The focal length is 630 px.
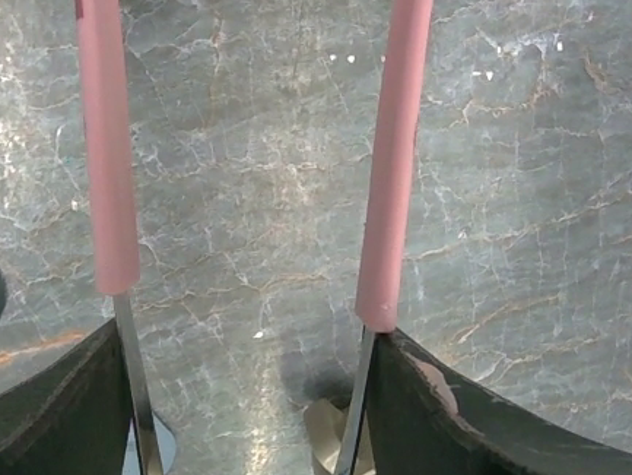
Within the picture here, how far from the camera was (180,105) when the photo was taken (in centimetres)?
23.5

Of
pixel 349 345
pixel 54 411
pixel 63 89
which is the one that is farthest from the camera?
pixel 349 345

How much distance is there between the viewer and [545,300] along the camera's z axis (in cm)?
34.1

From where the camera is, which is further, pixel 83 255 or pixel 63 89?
pixel 83 255

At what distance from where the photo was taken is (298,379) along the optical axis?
1.049 feet

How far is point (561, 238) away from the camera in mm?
322

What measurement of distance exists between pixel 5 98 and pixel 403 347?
17.3cm

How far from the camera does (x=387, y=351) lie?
0.121 metres

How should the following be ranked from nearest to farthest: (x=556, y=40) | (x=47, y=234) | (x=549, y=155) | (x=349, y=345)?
1. (x=47, y=234)
2. (x=556, y=40)
3. (x=549, y=155)
4. (x=349, y=345)

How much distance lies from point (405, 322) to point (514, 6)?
0.151m

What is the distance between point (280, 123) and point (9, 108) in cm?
10.1

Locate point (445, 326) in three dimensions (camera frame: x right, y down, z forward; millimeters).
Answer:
(65, 46, 330)

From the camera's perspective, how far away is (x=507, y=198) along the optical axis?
30.0cm

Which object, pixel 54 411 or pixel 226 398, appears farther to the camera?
pixel 226 398

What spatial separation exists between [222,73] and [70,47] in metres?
0.055

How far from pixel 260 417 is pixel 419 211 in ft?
0.439

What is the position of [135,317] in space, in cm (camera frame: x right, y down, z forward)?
(-8.1, 3.6, 27.5)

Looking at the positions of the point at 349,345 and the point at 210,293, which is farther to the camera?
the point at 349,345

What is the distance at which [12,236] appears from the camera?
240 millimetres

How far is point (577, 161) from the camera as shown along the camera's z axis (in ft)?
0.989

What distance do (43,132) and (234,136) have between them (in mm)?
72

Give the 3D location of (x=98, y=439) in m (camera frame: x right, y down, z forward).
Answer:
(-0.038, 0.035, 0.107)

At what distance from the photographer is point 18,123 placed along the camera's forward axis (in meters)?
0.221
